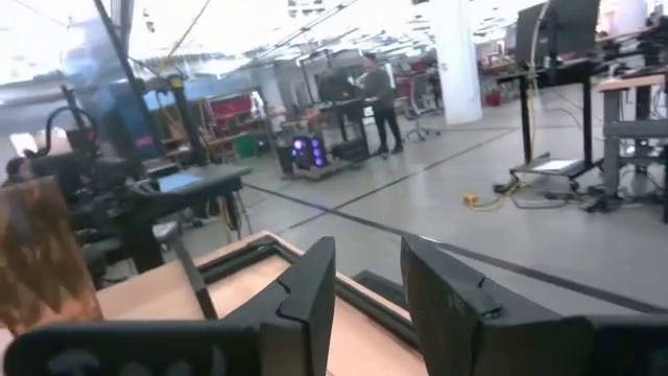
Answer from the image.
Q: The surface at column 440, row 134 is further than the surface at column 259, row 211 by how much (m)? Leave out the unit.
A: 1.75
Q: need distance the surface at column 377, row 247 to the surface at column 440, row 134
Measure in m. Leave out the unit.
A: 3.83
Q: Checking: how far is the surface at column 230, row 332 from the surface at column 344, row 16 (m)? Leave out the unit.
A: 5.97
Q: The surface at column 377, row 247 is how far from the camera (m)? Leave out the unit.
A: 2.54
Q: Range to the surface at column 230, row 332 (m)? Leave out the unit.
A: 0.03
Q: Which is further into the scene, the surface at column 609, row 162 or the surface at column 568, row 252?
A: surface at column 609, row 162
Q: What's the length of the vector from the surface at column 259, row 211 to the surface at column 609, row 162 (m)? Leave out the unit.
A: 3.32
